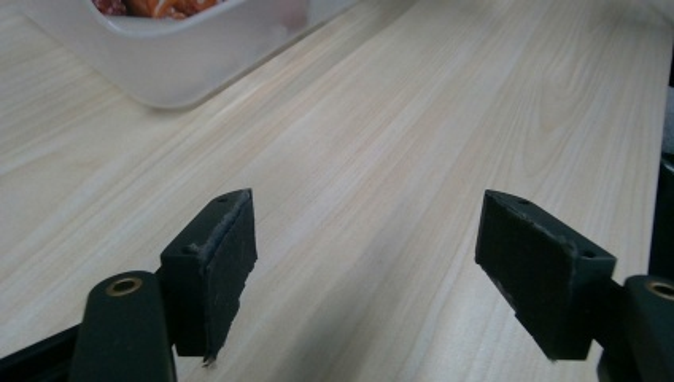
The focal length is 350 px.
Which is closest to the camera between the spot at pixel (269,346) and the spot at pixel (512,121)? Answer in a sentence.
Pretty sure it's the spot at pixel (269,346).

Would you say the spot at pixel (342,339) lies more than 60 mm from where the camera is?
yes

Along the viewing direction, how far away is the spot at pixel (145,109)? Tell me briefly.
Around 175 mm.

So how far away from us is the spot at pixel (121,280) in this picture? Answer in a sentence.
The spot at pixel (121,280) sits about 63 mm away.

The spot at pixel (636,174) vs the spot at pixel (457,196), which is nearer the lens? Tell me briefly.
The spot at pixel (457,196).

